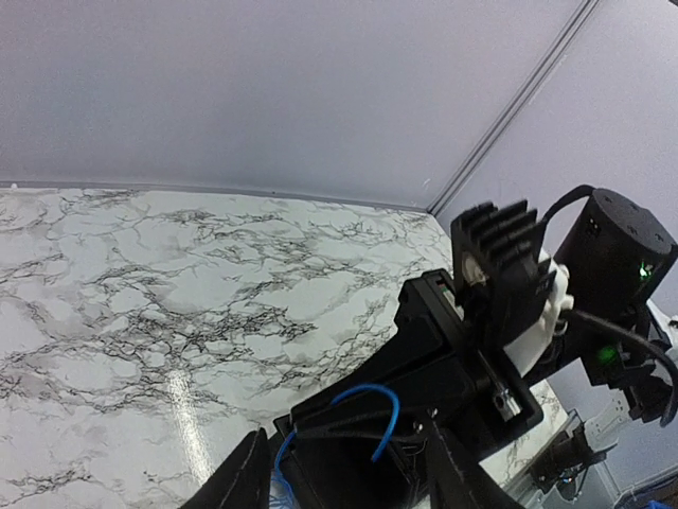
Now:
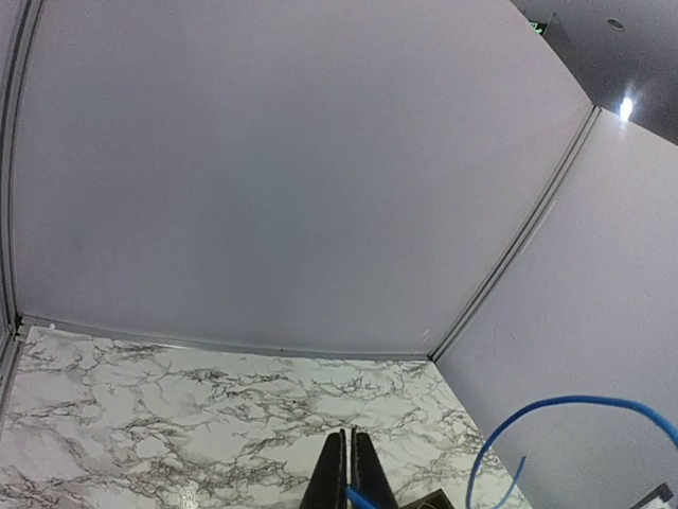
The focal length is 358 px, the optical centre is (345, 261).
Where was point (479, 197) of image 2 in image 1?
[490, 34]
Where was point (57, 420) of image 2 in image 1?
[18, 283]
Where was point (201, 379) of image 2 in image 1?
[185, 220]
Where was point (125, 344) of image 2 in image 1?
[97, 191]
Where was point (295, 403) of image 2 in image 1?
[292, 244]
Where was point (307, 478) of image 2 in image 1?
[313, 326]
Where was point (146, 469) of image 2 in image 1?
[123, 326]
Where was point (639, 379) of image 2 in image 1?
hidden
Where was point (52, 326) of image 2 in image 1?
[14, 186]
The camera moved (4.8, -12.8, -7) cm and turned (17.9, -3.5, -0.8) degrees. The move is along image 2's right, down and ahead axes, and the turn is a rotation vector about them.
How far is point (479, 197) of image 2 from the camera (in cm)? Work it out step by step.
Match in image 1: (490, 34)
Lens distortion: too large to triangulate
Depth by eye ≈ 82.1 cm
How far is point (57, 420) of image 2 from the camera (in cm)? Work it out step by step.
Match in image 1: (18, 283)
Lens distortion: too large to triangulate
Depth by eye ≈ 41.7 cm
